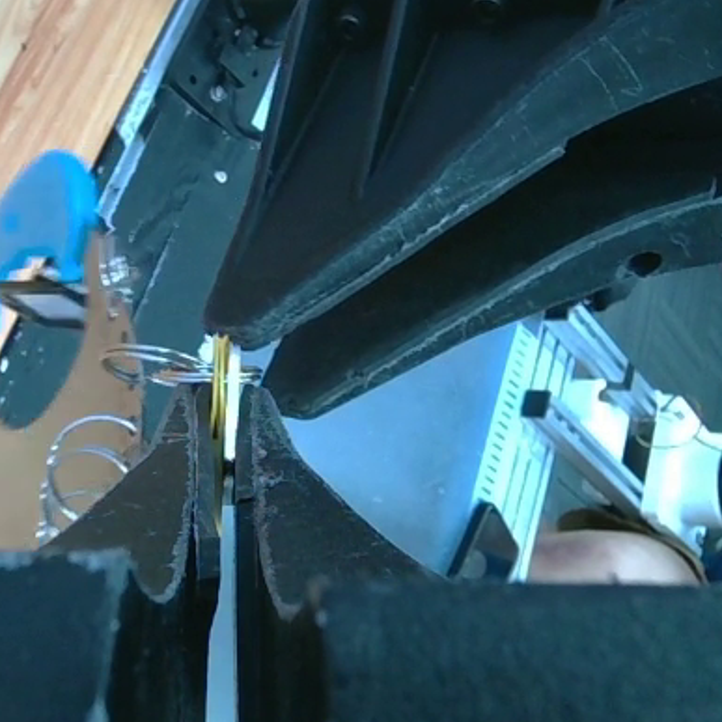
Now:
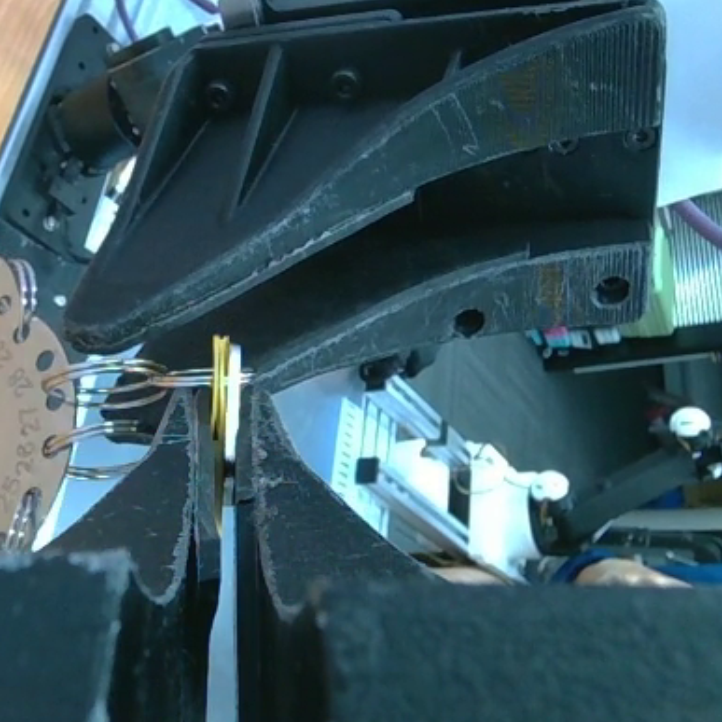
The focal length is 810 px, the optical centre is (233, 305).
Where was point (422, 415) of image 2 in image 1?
[606, 353]
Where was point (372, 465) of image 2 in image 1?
[541, 399]
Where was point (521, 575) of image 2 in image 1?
[698, 546]
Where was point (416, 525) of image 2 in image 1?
[585, 471]
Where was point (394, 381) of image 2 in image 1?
[578, 312]
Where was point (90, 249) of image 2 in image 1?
[257, 128]
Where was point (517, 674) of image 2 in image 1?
on the gripper
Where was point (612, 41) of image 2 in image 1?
moved
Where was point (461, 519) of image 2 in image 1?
[637, 473]
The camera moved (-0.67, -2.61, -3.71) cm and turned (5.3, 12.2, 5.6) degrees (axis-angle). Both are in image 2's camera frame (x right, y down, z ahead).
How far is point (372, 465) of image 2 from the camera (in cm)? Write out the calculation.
Same point in image 1: (541, 399)
Lens distortion: small
Corrected for the turn = (541, 399) rotated by (-5.3, -12.2, -5.6) degrees = (369, 447)
Disparity in y = 447 − 465 = -18 px
Pixels from centre = 447 − 305 = 142 px
Depth = (focal length × move down − pixels from centre × move ahead) / disparity = (810 × (-2.61) − 142 × (-3.71)) / (-18) = (-2114.1 − (-526.82)) / (-18) = -1587.28 / (-18) = 88.2 cm
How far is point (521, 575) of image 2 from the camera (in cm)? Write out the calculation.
Same point in image 1: (698, 546)
Lens distortion: small
Corrected for the turn = (698, 546) rotated by (-5.3, -12.2, -5.6) degrees = (523, 567)
Disparity in y = 567 − 575 = -8 px, too small to triangulate
Depth by eye ≈ 100.9 cm
